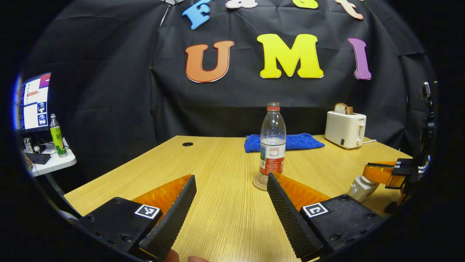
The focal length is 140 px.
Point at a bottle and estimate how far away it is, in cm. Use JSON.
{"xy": [272, 131], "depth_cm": 27.4}
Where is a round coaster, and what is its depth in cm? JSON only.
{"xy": [257, 183], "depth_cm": 29.3}
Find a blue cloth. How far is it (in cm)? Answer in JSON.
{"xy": [302, 141], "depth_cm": 52.9}
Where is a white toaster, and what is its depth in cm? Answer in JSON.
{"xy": [344, 125], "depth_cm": 43.5}
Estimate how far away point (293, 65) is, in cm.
60.2
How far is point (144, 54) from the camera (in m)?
0.66
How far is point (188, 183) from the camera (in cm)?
12.1
